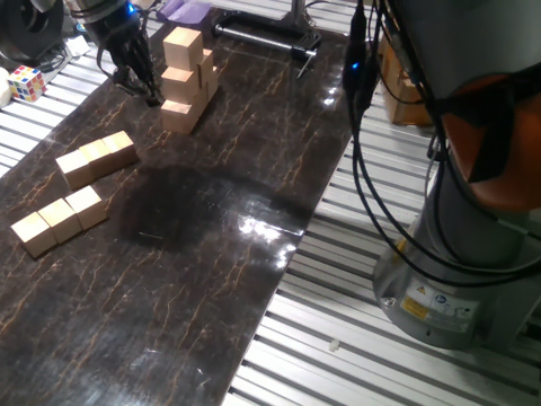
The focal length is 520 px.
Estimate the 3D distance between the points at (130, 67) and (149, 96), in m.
0.065
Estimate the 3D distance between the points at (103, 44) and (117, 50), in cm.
2.1
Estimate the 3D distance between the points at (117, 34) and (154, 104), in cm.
13.8
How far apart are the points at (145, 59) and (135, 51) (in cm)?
3.5
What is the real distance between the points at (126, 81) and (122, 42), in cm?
5.4
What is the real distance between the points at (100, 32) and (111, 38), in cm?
1.6
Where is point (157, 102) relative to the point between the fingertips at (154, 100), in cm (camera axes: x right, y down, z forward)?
0.5, 0.5, -1.4
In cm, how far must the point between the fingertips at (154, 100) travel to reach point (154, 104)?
2.0
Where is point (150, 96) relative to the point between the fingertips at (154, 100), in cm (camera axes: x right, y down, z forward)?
-0.3, -0.1, -2.9
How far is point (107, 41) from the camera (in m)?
0.718
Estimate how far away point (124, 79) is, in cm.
73.5
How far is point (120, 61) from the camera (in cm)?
73.8
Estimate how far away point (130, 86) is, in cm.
75.4
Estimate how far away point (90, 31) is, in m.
0.713
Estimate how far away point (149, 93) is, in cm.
80.7
